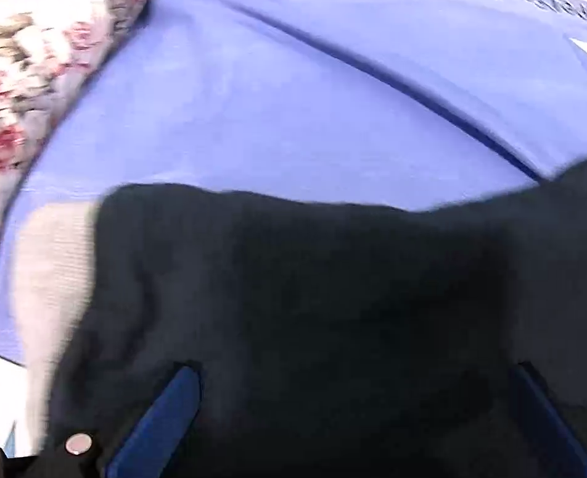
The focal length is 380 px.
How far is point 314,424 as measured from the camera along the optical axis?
0.310 feet

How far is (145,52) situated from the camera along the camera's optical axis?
26.5 cm

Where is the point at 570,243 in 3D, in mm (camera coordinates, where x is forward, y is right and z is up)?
(105, 94, -1)

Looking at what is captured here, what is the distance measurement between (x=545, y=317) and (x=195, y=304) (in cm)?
10.8

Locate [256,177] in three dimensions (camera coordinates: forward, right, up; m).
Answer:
(0.183, -0.018, 0.030)

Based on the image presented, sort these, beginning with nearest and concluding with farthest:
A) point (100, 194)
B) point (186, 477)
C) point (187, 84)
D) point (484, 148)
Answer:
point (186, 477)
point (484, 148)
point (100, 194)
point (187, 84)

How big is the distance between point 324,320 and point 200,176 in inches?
4.52

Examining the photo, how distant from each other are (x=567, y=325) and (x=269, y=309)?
9.4 centimetres

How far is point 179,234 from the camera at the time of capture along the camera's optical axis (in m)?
0.116

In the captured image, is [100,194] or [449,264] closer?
[449,264]

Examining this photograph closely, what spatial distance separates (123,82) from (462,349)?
27.9 centimetres

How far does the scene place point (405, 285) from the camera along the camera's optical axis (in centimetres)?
10.7

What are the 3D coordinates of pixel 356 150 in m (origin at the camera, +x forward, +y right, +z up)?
(0.180, 0.030, 0.043)

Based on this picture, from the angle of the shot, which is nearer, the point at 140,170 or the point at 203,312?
the point at 203,312

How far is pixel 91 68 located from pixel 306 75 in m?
0.188

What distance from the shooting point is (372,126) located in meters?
0.186

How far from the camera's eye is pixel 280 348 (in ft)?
0.341

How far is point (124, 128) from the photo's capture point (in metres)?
0.221

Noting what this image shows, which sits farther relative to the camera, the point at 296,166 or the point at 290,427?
the point at 296,166

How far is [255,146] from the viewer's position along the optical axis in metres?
0.193

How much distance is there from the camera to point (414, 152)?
0.174m

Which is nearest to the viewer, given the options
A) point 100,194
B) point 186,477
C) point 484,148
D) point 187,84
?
point 186,477

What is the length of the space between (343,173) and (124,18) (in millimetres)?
272
